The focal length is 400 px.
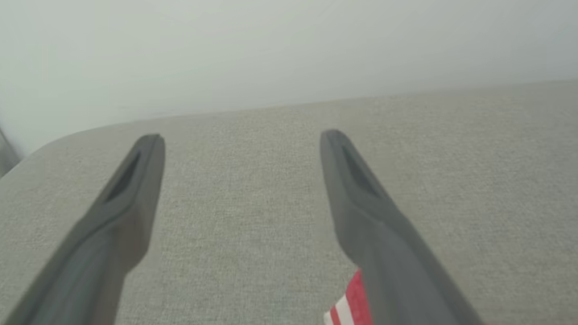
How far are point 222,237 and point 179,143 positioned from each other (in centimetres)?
16.7

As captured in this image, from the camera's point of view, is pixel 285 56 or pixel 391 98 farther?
pixel 285 56

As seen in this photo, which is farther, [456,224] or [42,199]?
[42,199]

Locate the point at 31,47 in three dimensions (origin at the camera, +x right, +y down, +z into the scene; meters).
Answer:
(-0.461, -0.204, 0.656)

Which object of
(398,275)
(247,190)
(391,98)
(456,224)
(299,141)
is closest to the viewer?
(398,275)

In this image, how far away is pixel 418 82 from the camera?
648mm

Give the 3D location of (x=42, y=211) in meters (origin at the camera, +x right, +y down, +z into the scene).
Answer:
(-0.235, 0.048, 0.367)

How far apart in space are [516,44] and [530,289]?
1.597ft

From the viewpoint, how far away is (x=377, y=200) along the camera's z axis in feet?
0.27

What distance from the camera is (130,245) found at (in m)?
0.09

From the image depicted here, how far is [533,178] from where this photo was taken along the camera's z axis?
1.022 ft

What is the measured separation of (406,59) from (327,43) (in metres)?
0.13

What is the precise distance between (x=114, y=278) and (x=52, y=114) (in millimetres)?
801

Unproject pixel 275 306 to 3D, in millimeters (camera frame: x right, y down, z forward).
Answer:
(-8, 88, 254)

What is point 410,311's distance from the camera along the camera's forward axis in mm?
65

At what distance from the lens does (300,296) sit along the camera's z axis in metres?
0.26

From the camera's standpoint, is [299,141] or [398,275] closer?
[398,275]

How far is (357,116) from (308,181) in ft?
0.40

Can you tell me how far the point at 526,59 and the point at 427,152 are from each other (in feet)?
1.27

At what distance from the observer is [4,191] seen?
16.62 inches

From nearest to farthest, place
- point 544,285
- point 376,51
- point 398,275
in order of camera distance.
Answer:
point 398,275
point 544,285
point 376,51

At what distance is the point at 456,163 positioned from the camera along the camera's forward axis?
1.112 feet

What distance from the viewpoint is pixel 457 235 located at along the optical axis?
0.28 m
